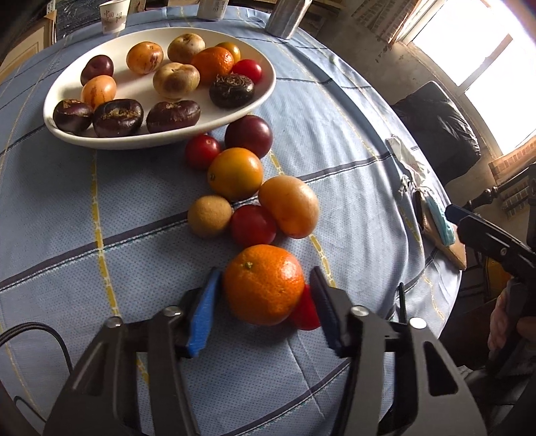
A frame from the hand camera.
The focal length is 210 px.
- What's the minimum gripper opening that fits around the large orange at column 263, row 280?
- 1.7 inches
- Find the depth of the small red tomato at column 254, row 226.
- 5.0 inches
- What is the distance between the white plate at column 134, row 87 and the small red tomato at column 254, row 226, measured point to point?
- 7.7 inches
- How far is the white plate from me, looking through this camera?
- 5.9 inches
